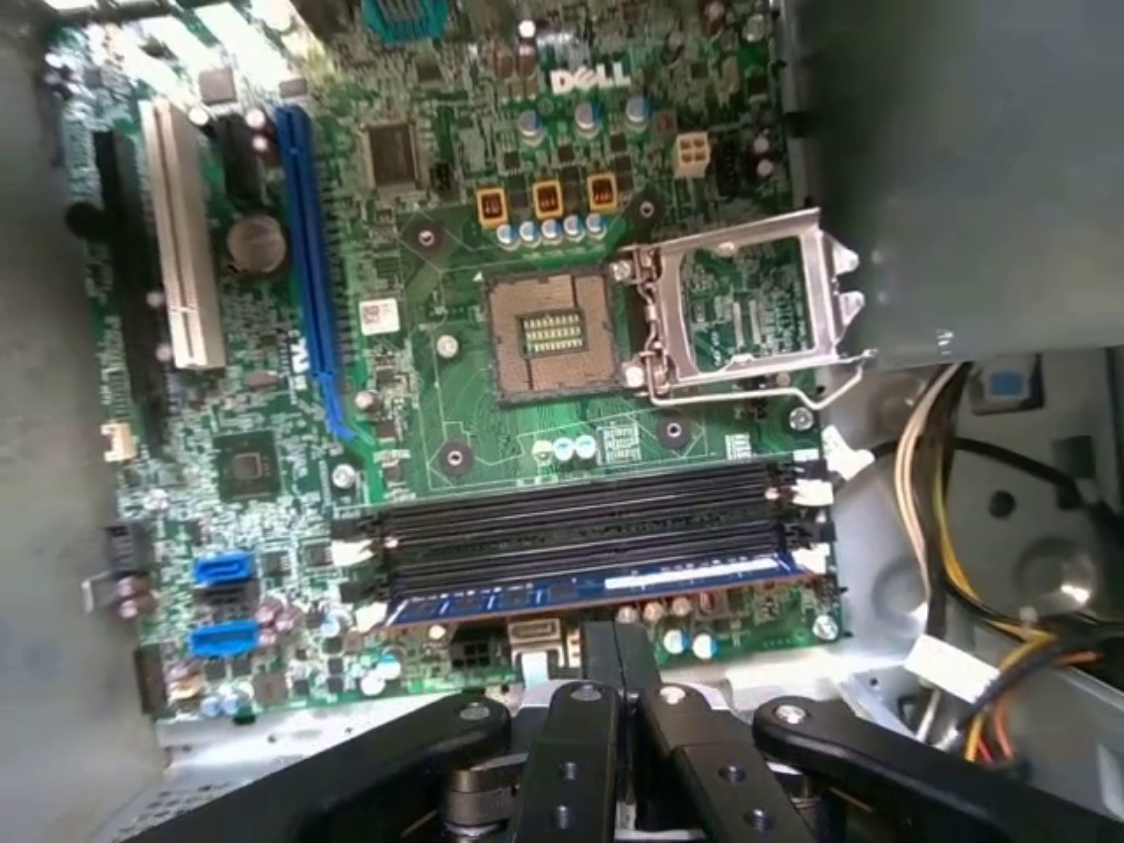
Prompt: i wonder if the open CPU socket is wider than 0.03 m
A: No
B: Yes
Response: B

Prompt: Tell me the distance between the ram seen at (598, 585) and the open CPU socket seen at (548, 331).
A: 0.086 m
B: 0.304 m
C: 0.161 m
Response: A

